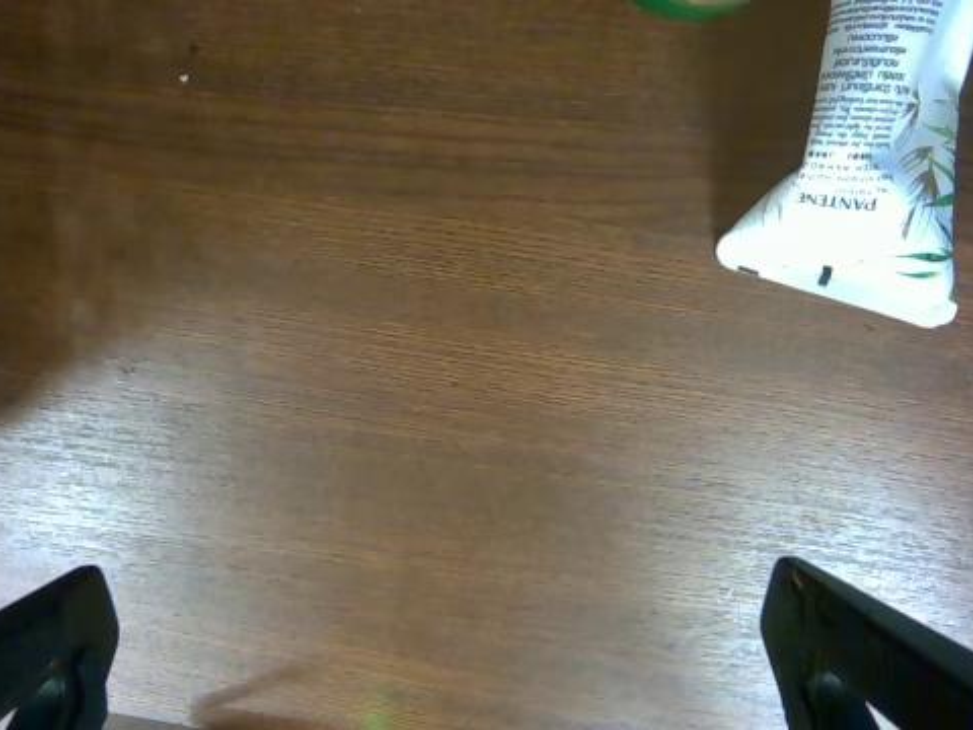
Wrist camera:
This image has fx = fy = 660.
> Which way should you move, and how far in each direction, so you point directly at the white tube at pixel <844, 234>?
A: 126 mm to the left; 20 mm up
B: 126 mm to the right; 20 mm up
B
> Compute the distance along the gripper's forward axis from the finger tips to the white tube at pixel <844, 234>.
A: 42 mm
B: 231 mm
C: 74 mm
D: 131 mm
D
